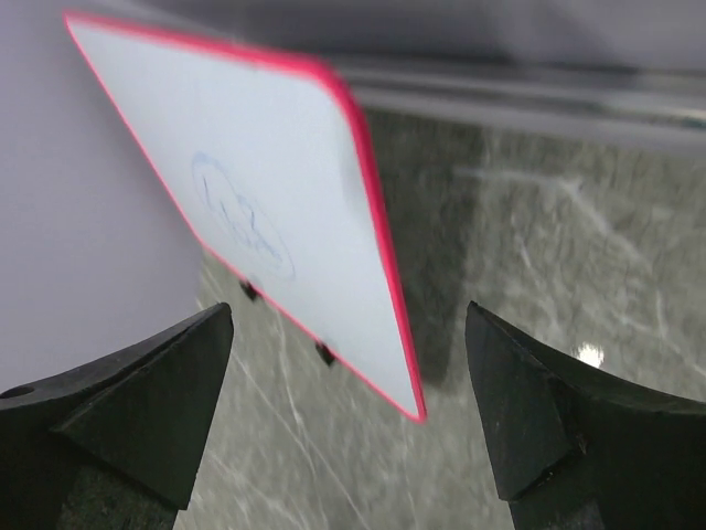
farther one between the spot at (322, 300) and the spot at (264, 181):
the spot at (322, 300)
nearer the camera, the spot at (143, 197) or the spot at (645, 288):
the spot at (645, 288)
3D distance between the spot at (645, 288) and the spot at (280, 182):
23.9 cm
